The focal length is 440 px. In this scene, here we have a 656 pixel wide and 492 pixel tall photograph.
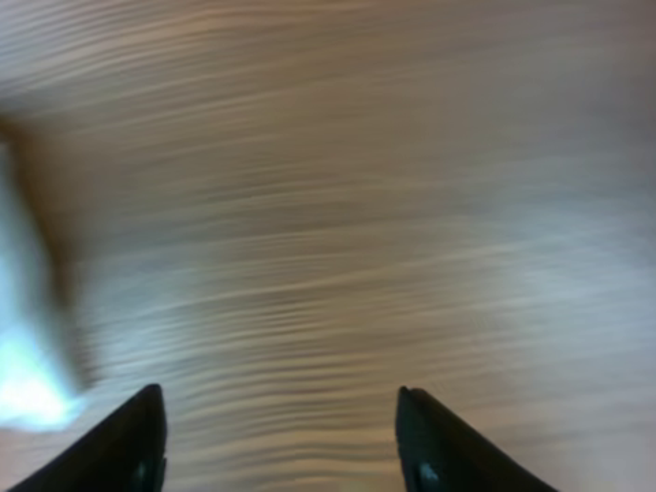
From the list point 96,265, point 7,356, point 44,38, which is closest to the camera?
point 44,38

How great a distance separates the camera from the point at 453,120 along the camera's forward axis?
20.1 cm

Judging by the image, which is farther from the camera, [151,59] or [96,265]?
[96,265]

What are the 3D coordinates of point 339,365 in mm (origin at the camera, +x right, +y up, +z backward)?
(6, -68, -252)

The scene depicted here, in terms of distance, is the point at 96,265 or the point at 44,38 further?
the point at 96,265

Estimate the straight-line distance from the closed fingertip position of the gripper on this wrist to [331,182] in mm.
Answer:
131

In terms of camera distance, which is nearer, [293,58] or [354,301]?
[293,58]

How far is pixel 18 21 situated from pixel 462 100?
191 millimetres

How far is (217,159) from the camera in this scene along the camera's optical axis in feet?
0.662

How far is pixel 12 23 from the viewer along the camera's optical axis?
0.570 feet

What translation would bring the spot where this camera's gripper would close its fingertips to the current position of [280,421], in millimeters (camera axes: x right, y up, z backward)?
(-21, -72, -173)

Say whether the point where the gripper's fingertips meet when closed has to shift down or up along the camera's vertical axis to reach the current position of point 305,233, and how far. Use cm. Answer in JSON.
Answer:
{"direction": "up", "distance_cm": 4.1}

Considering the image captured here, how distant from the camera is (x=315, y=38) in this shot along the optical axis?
0.184 m

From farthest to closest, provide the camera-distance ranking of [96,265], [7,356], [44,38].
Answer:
[7,356] → [96,265] → [44,38]

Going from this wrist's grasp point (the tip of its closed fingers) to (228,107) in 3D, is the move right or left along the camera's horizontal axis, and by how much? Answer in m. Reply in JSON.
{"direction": "left", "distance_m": 0.036}

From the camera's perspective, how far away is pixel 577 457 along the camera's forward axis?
0.289 meters

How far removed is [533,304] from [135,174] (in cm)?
21.2

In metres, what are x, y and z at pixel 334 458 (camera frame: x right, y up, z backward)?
(0.003, -0.135, -0.282)

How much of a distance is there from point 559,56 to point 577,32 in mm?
11

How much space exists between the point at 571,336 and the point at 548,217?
7.4 cm

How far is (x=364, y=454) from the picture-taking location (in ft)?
0.922

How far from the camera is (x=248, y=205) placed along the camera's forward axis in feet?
0.694

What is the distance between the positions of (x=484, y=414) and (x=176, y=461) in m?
0.194

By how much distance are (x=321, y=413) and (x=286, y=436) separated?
0.095 feet

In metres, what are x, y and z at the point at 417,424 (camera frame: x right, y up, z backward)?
(0.016, -0.033, -0.083)

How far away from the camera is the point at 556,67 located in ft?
0.637

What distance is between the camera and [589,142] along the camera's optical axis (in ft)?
0.682
